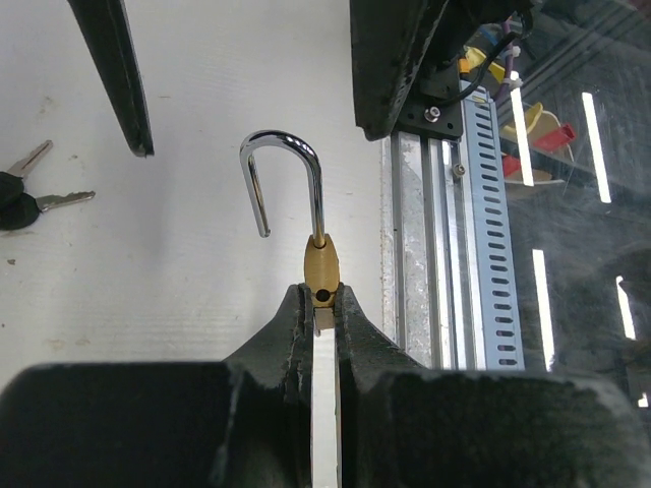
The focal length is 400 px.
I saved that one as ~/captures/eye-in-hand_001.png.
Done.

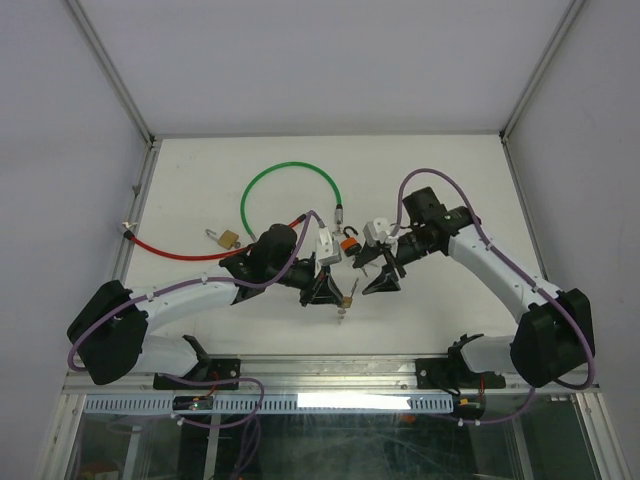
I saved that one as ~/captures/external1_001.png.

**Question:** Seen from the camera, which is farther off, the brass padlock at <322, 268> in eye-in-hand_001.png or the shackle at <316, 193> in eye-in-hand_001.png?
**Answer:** The brass padlock

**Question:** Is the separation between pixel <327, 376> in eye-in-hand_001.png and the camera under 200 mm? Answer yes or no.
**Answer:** No

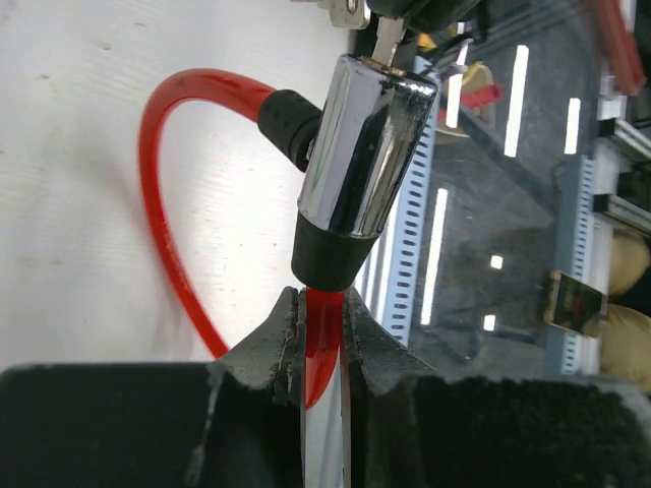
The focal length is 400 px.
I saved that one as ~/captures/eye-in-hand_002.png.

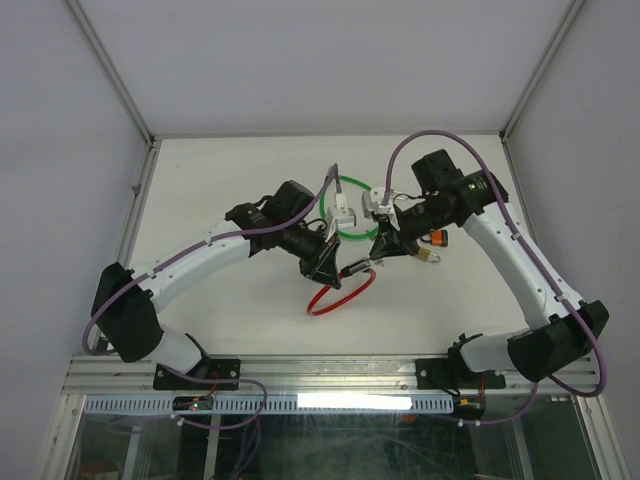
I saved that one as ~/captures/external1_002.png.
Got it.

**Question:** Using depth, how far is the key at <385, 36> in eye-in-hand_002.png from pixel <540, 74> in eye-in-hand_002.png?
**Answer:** 580 mm

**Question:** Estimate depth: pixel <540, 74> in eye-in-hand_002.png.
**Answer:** 550 mm

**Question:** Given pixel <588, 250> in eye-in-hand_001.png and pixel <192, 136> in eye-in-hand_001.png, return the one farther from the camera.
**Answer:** Pixel <588, 250> in eye-in-hand_001.png

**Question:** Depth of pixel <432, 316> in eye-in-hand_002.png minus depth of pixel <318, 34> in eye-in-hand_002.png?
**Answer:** 88 mm

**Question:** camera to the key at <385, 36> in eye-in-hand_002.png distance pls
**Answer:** 86 mm

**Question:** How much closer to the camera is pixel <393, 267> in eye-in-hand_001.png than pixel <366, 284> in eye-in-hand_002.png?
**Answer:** 82 mm

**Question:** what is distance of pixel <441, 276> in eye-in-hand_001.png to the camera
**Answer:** 319 mm

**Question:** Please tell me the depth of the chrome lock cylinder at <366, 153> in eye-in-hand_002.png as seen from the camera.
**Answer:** 90 mm

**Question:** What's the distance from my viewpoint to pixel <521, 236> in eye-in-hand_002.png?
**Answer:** 530 mm

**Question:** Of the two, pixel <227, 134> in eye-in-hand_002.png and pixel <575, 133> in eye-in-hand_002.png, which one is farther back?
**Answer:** Pixel <575, 133> in eye-in-hand_002.png

